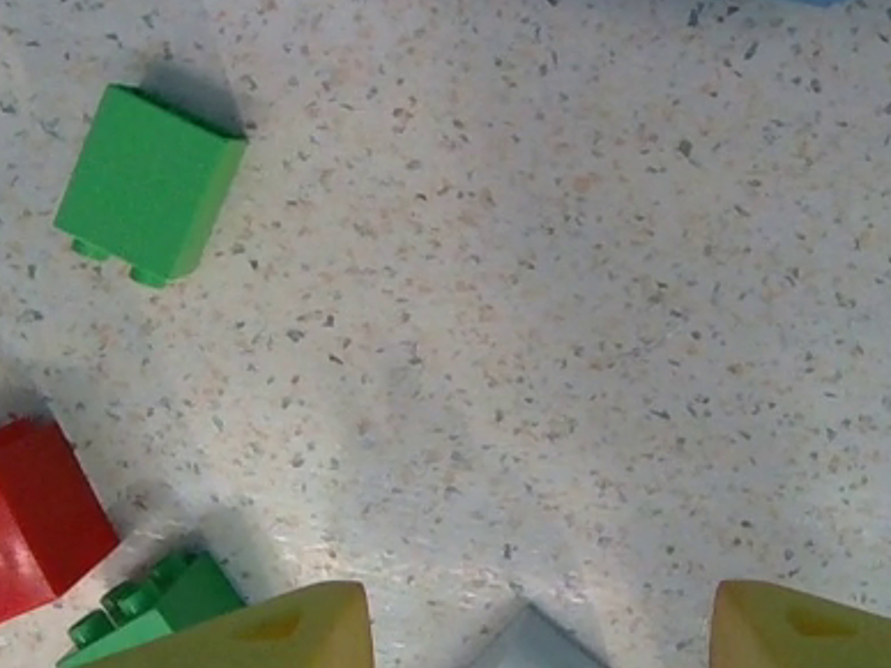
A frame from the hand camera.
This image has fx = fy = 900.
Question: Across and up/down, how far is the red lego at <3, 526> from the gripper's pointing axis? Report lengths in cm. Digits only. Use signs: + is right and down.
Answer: (-12.7, 7.3)

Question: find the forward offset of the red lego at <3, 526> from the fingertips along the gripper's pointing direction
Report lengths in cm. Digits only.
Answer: 9.8

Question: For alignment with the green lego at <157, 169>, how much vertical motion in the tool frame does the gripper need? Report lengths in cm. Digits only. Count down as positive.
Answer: -0.4

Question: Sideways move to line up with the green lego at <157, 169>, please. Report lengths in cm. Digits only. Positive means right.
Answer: -9.0

